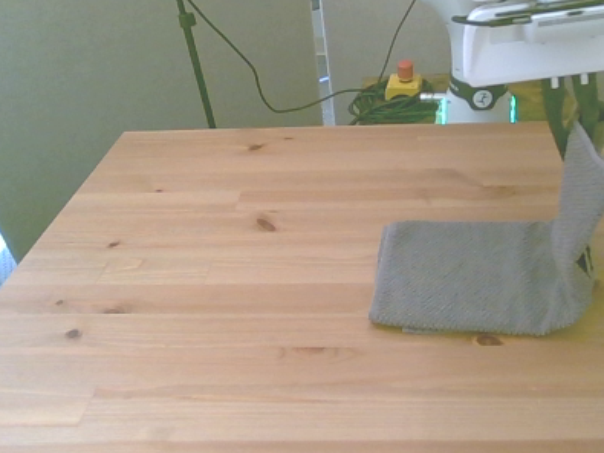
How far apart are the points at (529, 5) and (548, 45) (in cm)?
4.2
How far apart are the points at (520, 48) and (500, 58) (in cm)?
2.1
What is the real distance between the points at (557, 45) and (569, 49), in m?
0.012
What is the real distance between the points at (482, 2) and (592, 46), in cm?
11.2
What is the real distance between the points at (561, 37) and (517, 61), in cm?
4.5
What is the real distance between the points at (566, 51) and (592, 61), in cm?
2.6
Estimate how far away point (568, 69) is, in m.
0.566
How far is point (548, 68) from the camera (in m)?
0.566
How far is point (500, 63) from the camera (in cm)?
57.0
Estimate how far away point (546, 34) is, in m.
0.557
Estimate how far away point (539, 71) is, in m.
0.569
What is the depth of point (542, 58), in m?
0.564
